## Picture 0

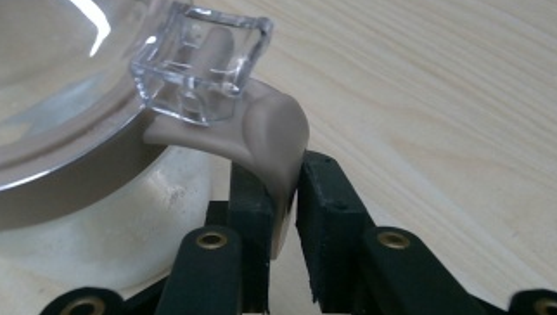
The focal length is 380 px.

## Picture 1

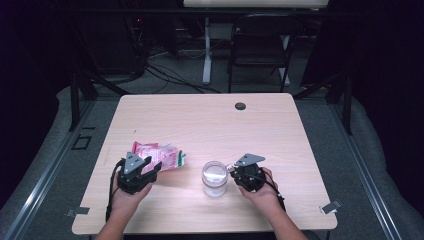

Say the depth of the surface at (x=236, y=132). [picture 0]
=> 0.085 m
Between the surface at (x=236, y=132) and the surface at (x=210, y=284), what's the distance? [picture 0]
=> 0.037 m
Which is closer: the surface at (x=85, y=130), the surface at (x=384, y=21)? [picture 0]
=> the surface at (x=85, y=130)
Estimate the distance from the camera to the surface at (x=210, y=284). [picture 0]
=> 0.059 m
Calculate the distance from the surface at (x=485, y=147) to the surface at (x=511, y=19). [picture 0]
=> 0.098 m
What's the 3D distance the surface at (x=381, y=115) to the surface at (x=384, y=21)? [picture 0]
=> 0.066 m
